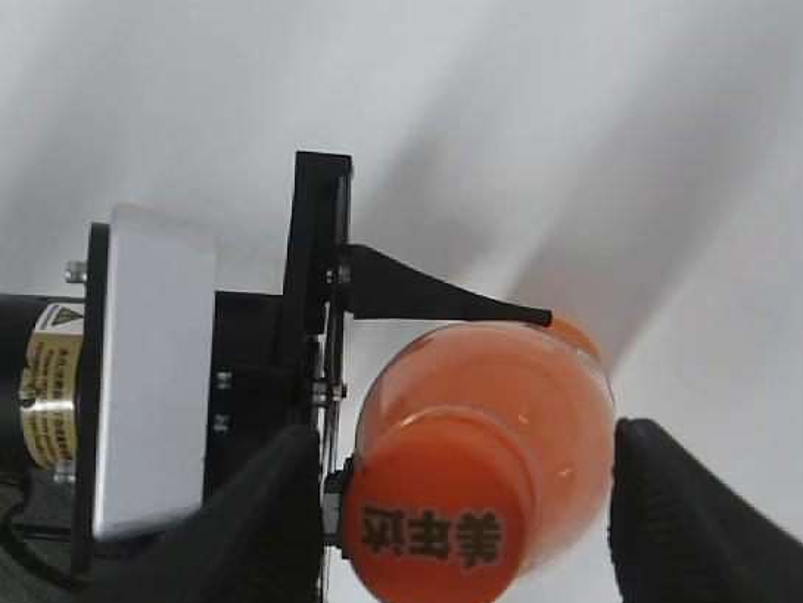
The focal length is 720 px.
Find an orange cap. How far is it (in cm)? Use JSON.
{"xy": [439, 504], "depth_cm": 11.1}
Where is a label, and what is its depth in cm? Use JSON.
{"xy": [47, 384], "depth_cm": 22.0}
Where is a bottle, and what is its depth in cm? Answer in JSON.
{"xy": [482, 475], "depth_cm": 11.1}
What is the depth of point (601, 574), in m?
0.351
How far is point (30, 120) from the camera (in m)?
0.403
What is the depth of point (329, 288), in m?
0.241
